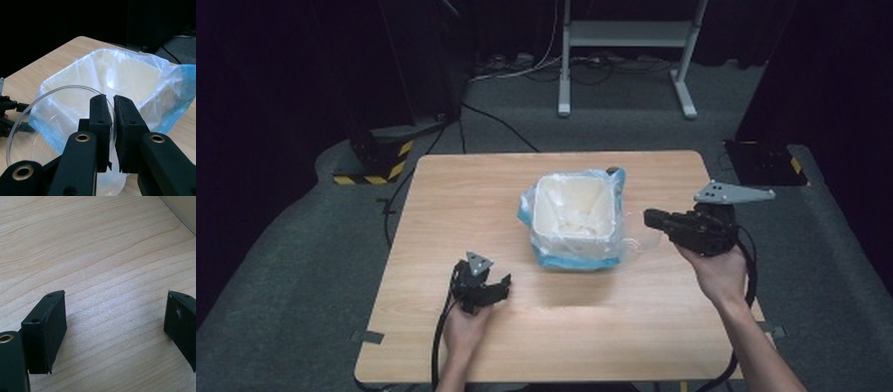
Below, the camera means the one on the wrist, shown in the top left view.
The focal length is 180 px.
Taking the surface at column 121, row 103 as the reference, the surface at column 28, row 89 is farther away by 0.422 m.
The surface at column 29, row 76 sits 0.574 m from the camera.
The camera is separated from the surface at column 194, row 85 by 0.247 m.
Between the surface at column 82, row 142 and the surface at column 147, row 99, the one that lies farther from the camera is the surface at column 147, row 99.
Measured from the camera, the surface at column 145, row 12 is 1.518 m away.
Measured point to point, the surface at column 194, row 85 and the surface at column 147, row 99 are 0.075 m apart.
